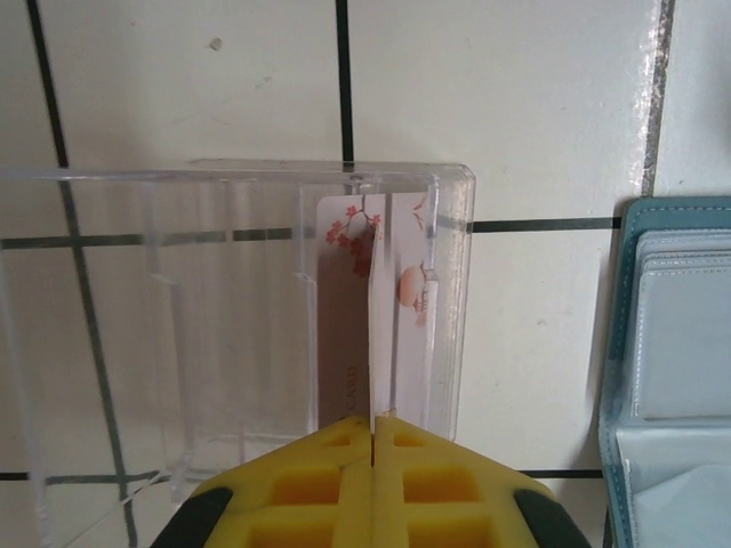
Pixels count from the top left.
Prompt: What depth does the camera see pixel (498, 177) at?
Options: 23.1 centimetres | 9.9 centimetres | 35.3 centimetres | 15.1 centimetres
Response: 15.1 centimetres

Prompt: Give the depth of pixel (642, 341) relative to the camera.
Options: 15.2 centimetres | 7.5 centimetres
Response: 15.2 centimetres

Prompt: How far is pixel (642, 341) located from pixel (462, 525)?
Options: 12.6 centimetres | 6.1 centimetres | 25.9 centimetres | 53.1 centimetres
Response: 12.6 centimetres

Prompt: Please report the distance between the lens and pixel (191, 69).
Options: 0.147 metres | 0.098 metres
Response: 0.147 metres

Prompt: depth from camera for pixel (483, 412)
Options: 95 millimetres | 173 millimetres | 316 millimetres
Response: 173 millimetres

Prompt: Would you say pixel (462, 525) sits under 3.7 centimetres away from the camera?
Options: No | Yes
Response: No

